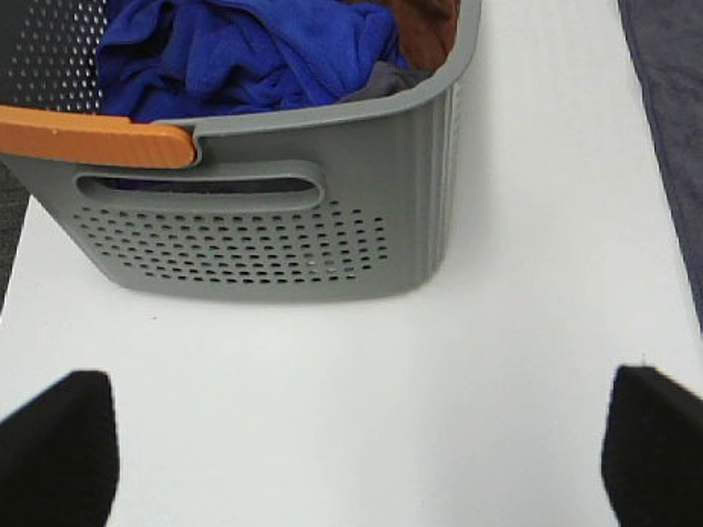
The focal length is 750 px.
For the jaws to point directly at the blue cloth at [243, 8], the camera frame direction is up.
The lateral correction needed for the grey basket at [274, 219] is to the left.
Along the camera's viewing axis, the grey basket at [274, 219] is 0.385 m out.
